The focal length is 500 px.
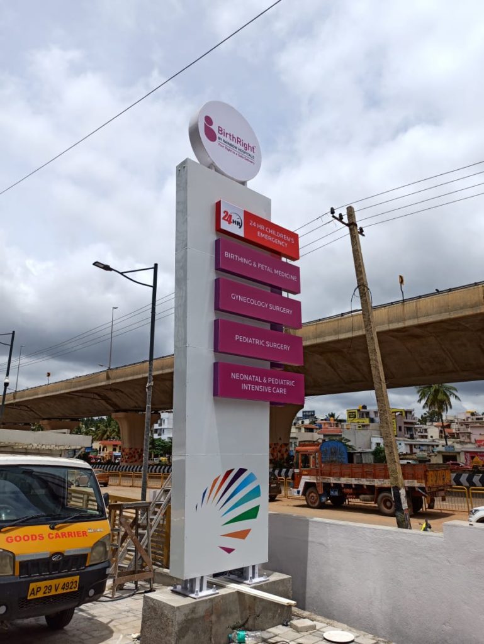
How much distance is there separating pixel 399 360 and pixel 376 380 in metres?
17.6

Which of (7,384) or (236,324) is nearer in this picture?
(236,324)

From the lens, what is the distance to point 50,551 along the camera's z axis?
6.38 meters

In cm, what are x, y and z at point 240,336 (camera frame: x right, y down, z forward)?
(-2, 23, 823)

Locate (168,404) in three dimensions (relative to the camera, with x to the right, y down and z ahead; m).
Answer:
(-7.69, 8.58, 52.38)

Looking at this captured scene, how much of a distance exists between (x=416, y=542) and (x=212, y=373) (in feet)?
12.7

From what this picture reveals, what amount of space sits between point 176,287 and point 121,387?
4354 cm

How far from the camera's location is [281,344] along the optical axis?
8922mm

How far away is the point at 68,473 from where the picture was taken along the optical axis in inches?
300

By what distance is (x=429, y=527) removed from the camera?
9906mm

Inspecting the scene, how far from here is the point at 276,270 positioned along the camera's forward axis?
9125mm

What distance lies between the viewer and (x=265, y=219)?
9.25 meters

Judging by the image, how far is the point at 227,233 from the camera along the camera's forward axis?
8484 mm

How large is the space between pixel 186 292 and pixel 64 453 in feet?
26.1

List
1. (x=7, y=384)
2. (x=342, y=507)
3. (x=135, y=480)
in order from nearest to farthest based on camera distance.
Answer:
(x=342, y=507) → (x=7, y=384) → (x=135, y=480)

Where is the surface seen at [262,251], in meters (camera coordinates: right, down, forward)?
(0.37, -1.29, 9.16)

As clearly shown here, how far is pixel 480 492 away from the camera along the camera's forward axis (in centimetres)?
2170

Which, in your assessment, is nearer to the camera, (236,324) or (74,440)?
(236,324)

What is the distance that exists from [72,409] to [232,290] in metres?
60.9

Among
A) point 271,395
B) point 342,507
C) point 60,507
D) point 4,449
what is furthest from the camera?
point 342,507

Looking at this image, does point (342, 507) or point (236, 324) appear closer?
point (236, 324)

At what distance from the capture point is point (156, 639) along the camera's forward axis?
6590 mm

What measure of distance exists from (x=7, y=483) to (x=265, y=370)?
165 inches
